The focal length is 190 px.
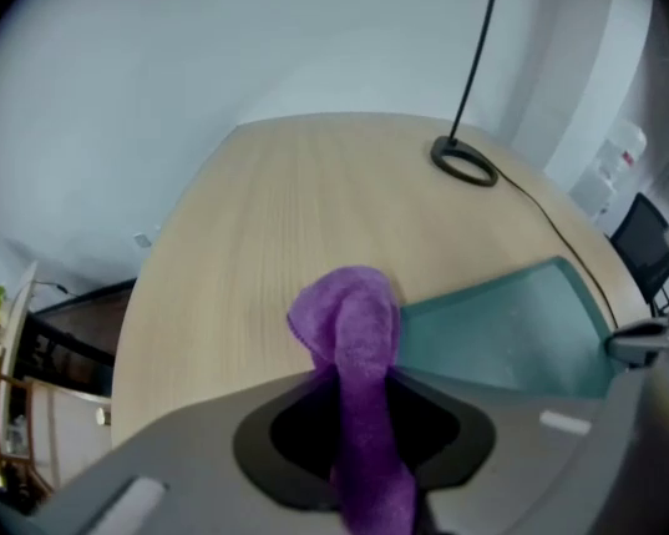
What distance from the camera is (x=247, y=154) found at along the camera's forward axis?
35.0 cm

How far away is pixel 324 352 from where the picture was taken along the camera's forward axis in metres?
0.103

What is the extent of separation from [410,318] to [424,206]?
161 mm

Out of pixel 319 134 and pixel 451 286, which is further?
pixel 319 134

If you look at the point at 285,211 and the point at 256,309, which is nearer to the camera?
the point at 256,309

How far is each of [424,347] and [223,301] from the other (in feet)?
0.578

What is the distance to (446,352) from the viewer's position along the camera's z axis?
125 millimetres

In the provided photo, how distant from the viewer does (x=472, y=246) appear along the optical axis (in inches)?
7.36

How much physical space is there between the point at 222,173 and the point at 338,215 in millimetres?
256

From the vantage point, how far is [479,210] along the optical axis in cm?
22.9

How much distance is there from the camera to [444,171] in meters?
0.291

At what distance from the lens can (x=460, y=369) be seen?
0.116 metres

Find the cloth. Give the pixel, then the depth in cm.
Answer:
(359, 372), 9.2 cm

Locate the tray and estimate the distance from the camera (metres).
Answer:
[508,334], 0.126 metres

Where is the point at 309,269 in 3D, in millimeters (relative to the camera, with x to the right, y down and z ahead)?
(-23, 2, 174)

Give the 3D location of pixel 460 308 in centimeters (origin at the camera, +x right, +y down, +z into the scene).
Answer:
(11.2, 3.6, 14.5)

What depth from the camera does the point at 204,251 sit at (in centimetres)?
19.4

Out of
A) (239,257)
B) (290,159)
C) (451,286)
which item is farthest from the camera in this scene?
(290,159)

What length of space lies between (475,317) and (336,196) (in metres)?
0.211
